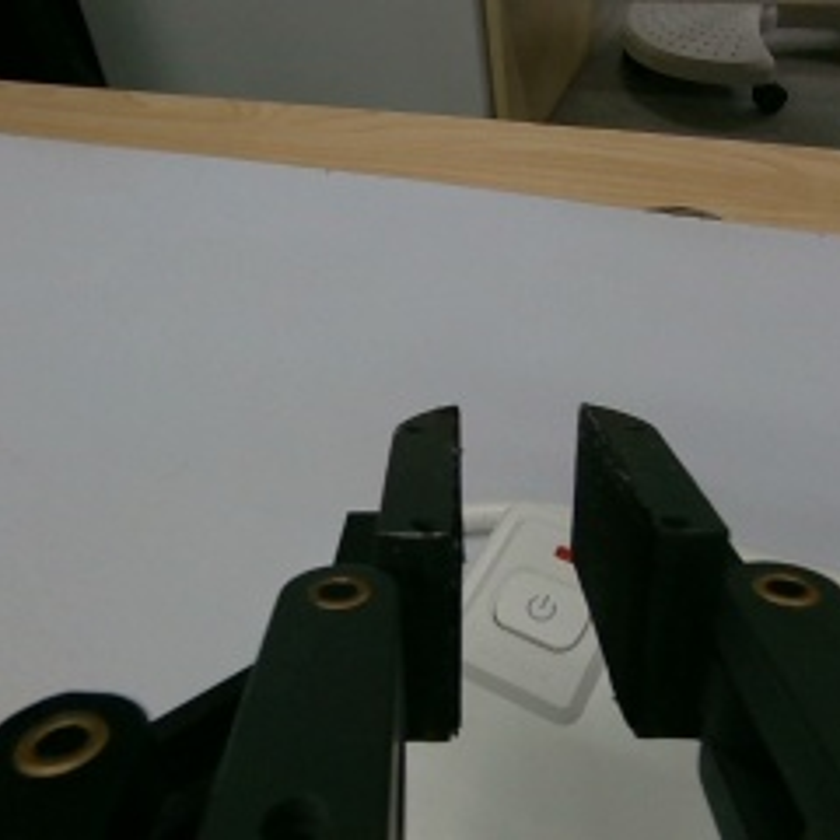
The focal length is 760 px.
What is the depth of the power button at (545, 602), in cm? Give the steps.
Actual span: about 1.2 cm
Edges: (532, 639), (553, 583)
Apparent span = sqrt((553 - 532)^2 + (639 - 583)^2) = 60 px
Depth = focal length * actual span / apparent span = 760 * 1.2 / 60 = 15.2 cm
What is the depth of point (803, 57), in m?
1.763
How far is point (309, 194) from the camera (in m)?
0.324
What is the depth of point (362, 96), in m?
1.436
